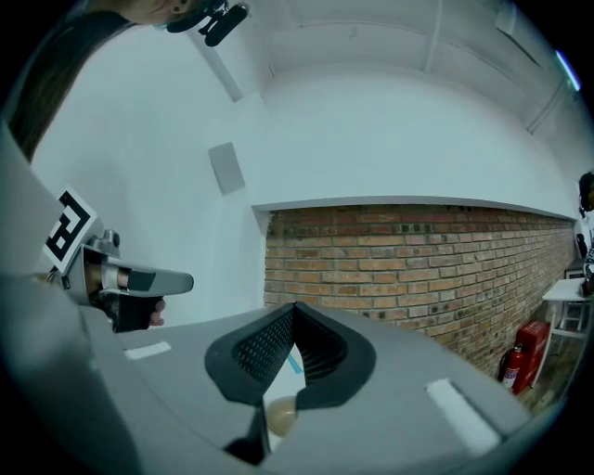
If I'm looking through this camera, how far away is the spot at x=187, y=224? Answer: 478 mm.
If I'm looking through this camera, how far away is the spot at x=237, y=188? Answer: 626 mm.
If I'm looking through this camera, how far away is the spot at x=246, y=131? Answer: 746 mm.
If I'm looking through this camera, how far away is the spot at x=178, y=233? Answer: 442 mm.
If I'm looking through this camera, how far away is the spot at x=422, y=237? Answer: 557 mm.
